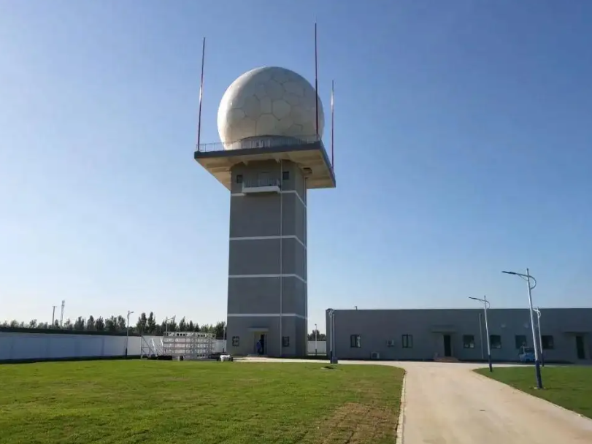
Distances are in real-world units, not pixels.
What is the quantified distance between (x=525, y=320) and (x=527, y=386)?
3107 centimetres

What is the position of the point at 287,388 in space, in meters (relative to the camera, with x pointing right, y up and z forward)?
(-0.27, -5.64, 18.33)

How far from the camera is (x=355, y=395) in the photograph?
17343 millimetres

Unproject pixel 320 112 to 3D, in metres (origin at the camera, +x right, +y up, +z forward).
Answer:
(2.45, 10.78, 53.47)

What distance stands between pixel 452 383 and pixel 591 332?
3283 cm

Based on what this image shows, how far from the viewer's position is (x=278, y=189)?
164ft

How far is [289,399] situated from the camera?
50.4 ft

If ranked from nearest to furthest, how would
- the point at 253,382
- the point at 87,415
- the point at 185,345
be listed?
the point at 87,415 < the point at 253,382 < the point at 185,345

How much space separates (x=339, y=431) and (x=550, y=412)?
24.0ft

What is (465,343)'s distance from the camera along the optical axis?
2030 inches

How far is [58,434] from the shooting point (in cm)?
955

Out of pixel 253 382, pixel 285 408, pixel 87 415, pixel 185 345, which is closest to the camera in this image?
pixel 87 415

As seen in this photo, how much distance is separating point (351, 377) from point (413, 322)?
29.8 meters

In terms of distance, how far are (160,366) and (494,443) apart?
2202cm

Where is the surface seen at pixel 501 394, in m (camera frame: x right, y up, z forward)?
(7.43, -6.23, 19.56)

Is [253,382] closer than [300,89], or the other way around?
[253,382]

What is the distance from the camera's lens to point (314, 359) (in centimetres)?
4488

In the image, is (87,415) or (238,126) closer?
(87,415)

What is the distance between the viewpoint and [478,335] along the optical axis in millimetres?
51303

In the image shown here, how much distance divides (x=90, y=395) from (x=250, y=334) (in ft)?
114

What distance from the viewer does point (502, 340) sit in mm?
50864

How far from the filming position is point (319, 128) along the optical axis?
2085 inches
